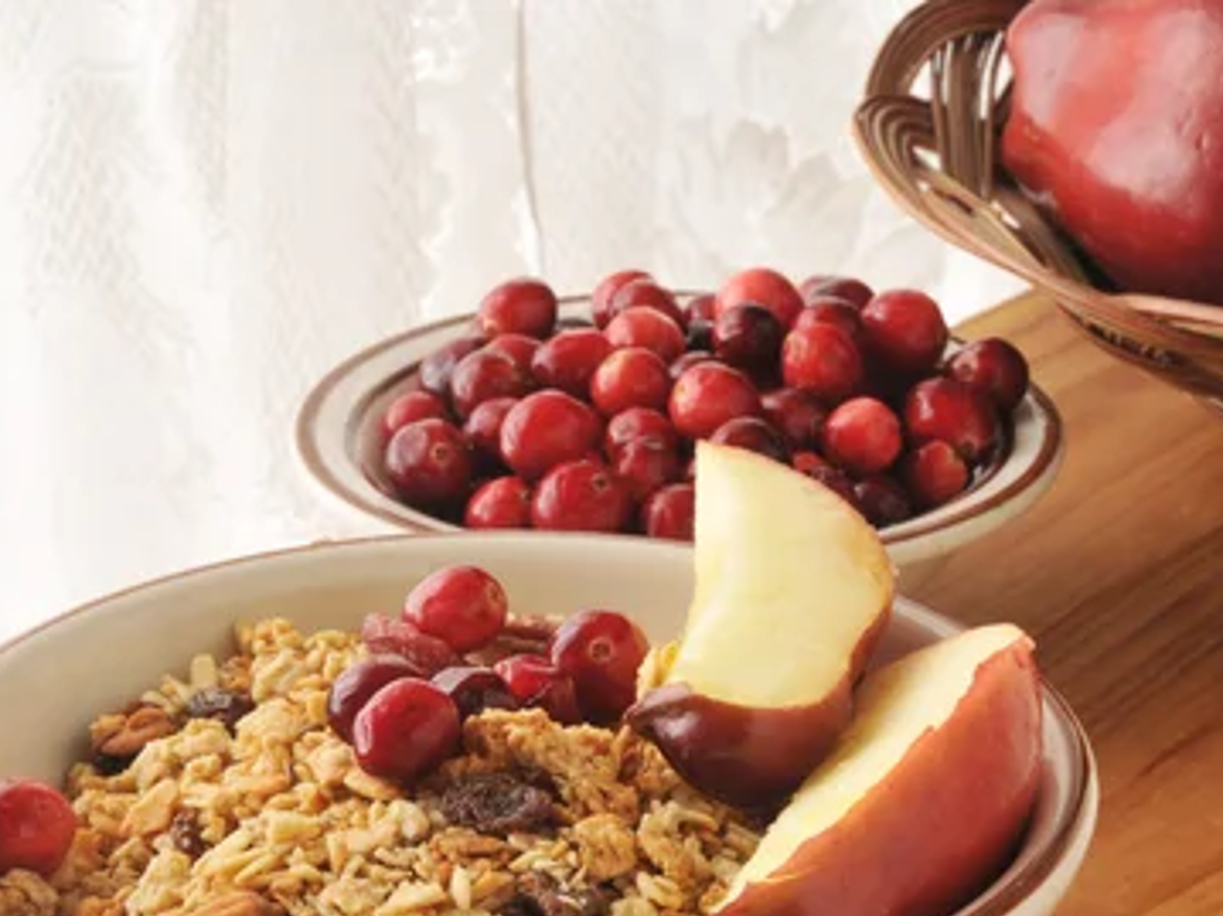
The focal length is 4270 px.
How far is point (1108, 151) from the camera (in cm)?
76.4
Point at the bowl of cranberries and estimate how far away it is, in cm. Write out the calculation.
Pixel: (672, 393)
Edges: (298, 420), (1047, 406)
Size in the image = √((1047 − 298)² + (420 − 406)²) = 749 px
Actual size ≈ 13.1 cm
Distance from the camera = focal length × actual size ÷ size in the image = 4270 × 13.1 ÷ 749 = 74.7 cm
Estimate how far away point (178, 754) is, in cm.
59.6
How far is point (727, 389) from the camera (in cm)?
73.3
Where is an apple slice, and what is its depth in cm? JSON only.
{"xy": [894, 815], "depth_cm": 54.7}
